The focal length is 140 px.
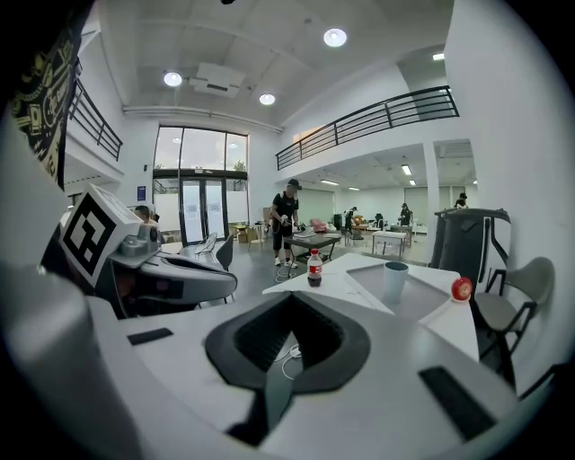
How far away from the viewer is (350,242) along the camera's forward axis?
4.988 m

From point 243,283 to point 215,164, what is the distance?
4626mm

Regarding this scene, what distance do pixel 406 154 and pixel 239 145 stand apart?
228.96 inches

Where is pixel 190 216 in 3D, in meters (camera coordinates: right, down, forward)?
(-3.586, -0.411, 4.218)

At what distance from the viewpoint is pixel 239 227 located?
4961 mm

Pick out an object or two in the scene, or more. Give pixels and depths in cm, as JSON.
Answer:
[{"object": "cup", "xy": [394, 280], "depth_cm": 34.5}]

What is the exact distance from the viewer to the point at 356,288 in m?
0.480

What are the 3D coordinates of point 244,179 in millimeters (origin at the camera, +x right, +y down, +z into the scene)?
(-1872, -2027, 5263)

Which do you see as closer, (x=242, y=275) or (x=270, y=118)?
(x=242, y=275)

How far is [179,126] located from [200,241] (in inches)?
176.06

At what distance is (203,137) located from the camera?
13.491 ft

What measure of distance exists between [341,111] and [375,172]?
7.585 feet

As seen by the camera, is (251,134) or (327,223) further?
(327,223)

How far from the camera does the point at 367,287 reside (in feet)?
1.507

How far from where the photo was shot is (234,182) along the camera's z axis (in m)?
5.074

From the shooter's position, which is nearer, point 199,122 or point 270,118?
point 199,122

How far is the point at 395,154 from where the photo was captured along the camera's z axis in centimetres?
275.5

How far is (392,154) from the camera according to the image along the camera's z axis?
2.716 meters
